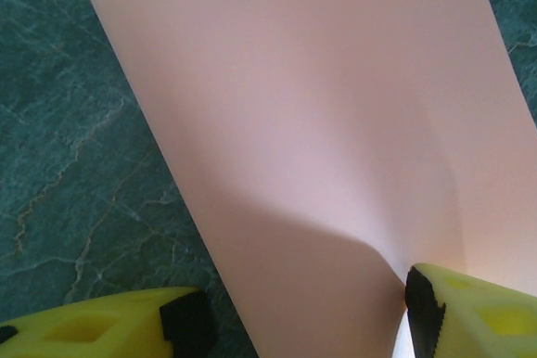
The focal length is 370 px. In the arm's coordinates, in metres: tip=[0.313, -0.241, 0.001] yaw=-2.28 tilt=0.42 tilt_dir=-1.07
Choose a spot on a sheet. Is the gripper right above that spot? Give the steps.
Sheet: at (315, 111)
Spot straight below the gripper: (297, 284)
Error right in the image ≈ 0.004 m
Error up in the image ≈ 0.044 m
Image right, in the arm's axes = (cos(yaw), sin(yaw)) = (cos(-2.28), sin(-2.28)) = (-0.651, -0.759)
Image up, in the arm's axes = (-sin(yaw), cos(yaw)) = (0.759, -0.651)
Move = error right × image right + error up × image up = 0.004 × (-0.651, -0.759) + 0.044 × (0.759, -0.651) = (0.031, -0.032) m
Target = tip + move = (0.313, -0.241) + (0.031, -0.032) = (0.344, -0.273) m
Distance to move = √(0.031² + (-0.032)²) = 0.045 m
Lined up (within 0.02 m)? 0.045 ≥ 0.02, so no
